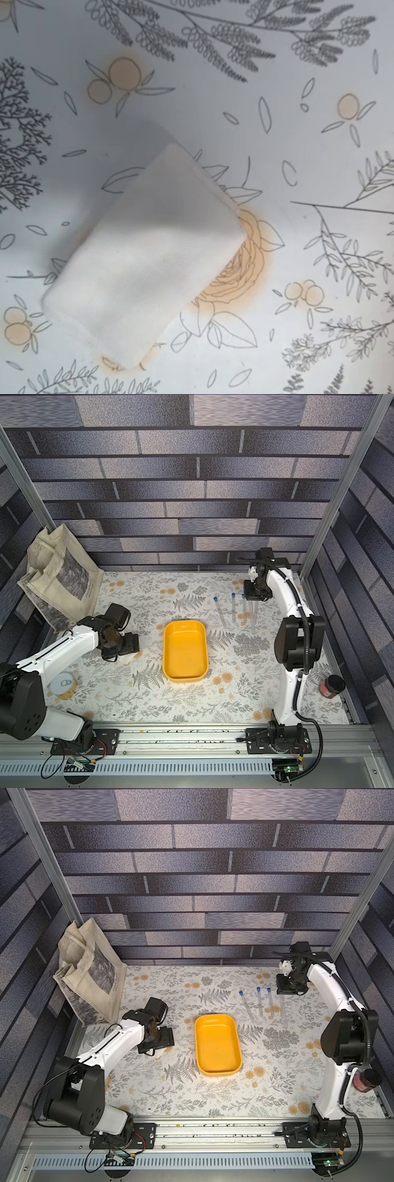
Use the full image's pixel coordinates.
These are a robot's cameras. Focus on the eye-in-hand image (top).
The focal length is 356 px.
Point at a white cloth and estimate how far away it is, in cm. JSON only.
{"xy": [147, 262], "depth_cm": 14.3}
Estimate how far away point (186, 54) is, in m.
0.133
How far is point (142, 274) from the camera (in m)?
0.143
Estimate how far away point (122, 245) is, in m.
0.141
